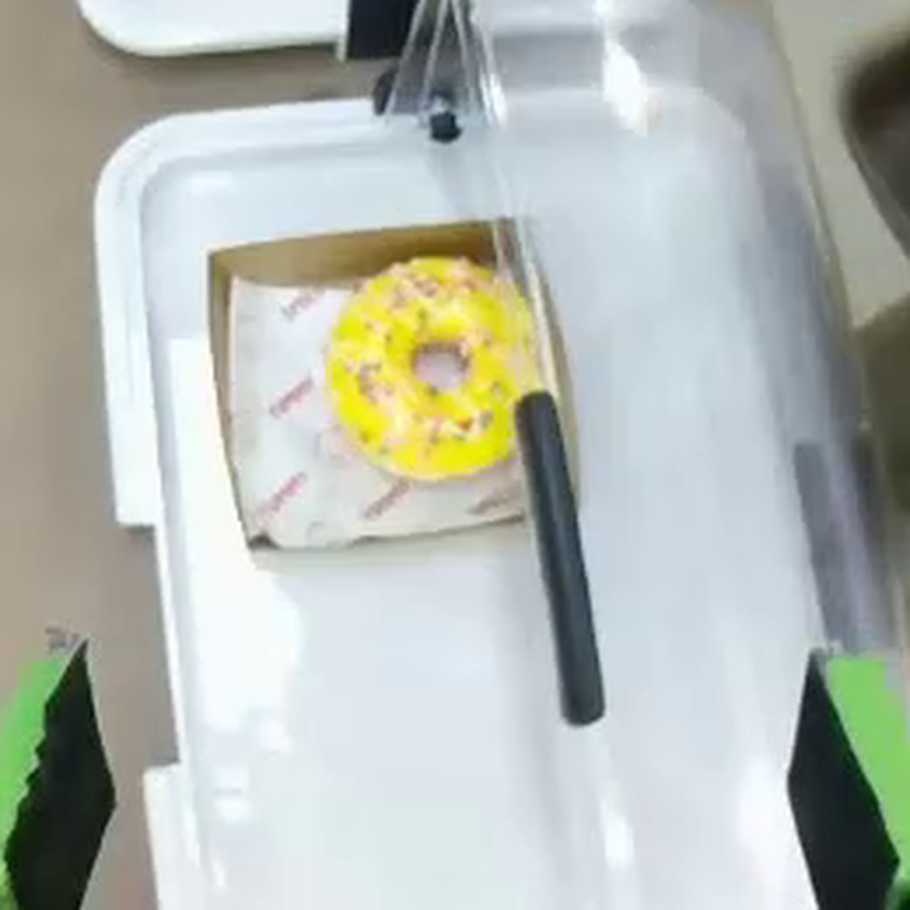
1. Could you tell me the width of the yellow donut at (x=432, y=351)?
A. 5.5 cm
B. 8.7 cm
B. 8.7 cm
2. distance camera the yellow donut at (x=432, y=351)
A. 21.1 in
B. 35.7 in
A. 21.1 in
